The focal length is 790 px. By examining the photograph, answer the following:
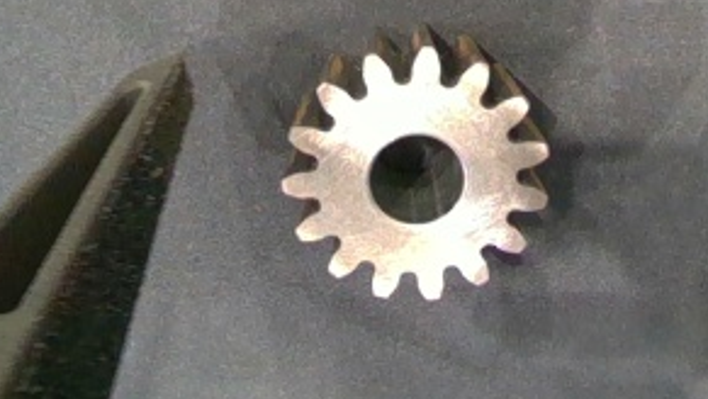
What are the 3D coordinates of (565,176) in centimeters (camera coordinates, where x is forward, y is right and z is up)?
(15.0, 4.1, 0.5)

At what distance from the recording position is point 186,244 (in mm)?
157

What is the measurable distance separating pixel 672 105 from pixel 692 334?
5.0 cm

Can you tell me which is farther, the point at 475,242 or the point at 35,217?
the point at 475,242

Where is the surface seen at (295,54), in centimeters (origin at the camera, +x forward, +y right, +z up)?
(14.2, -1.0, 2.6)

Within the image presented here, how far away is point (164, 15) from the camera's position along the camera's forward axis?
141 mm

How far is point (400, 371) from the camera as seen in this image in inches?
6.59

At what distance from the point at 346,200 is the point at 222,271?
43 mm

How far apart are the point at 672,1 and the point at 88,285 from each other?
0.356 feet

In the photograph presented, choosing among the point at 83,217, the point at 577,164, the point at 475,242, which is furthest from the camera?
the point at 577,164

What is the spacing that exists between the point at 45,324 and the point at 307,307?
3.33 inches

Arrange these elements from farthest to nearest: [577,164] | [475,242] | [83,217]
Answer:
[577,164], [475,242], [83,217]

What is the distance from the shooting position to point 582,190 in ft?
0.496

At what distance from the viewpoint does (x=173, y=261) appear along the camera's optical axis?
0.521ft

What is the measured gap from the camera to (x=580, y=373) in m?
0.167

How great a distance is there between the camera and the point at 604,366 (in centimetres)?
16.6

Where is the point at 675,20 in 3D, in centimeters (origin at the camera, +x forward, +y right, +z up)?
(13.8, 5.9, 3.3)

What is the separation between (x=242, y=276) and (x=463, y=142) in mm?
59

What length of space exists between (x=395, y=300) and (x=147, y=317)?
49 mm

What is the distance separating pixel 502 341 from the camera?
0.164m

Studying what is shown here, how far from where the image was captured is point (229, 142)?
149 millimetres

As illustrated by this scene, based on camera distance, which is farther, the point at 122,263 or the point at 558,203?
the point at 558,203

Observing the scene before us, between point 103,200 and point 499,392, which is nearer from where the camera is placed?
point 103,200
